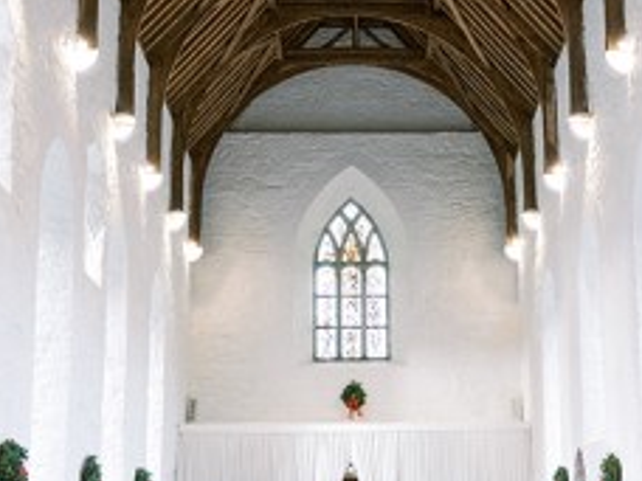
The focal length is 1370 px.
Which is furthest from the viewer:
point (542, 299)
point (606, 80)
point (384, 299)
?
point (384, 299)

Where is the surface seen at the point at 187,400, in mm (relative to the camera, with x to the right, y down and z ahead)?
(-2276, 2734, 23247)

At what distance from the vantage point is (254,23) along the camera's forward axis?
21563mm

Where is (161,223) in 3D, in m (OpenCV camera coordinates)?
(-2.36, -0.25, 20.32)

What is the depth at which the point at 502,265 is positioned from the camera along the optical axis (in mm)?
23863

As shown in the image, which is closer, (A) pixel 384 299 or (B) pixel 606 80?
(B) pixel 606 80

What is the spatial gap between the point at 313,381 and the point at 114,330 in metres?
6.88

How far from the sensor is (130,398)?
56.9 ft

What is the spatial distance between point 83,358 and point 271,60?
1040cm

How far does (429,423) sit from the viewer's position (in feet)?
74.3

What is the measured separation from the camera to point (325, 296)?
24.2 m

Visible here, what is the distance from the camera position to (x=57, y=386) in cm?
1352

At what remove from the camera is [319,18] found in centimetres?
2263

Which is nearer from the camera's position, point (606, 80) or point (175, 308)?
point (606, 80)

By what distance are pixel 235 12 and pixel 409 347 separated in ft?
21.9

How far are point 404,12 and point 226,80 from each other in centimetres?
318

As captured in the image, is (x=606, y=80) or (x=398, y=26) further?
(x=398, y=26)

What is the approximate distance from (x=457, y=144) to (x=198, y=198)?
469cm

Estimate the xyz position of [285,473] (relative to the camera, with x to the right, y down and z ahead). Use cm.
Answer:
(-56, 370, 2157)

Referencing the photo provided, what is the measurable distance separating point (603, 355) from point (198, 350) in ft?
32.3

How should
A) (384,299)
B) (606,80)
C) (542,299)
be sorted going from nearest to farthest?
(606,80) → (542,299) → (384,299)

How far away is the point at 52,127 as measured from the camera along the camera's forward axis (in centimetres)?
1296

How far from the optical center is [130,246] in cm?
1742
